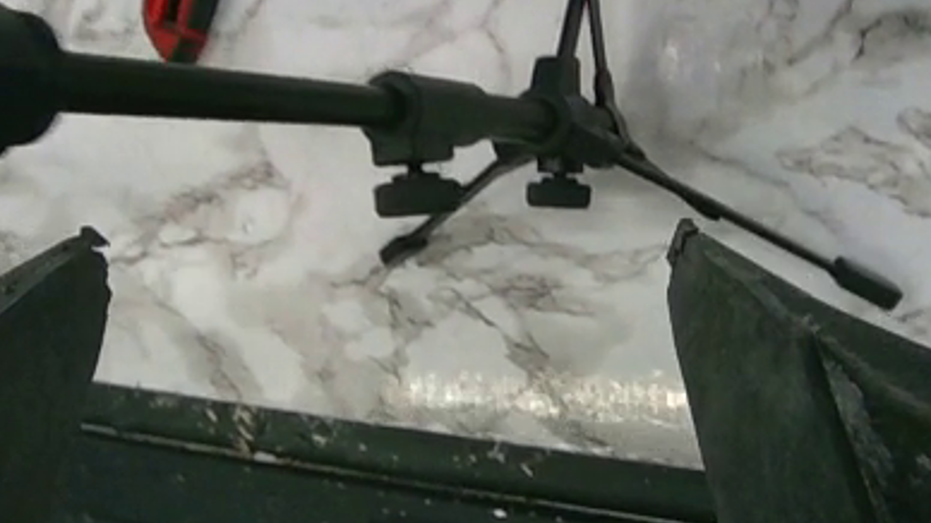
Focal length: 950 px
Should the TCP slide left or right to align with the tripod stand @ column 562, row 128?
right
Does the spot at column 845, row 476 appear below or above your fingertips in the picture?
below
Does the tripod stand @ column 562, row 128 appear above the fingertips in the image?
yes
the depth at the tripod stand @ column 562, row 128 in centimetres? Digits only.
30.5
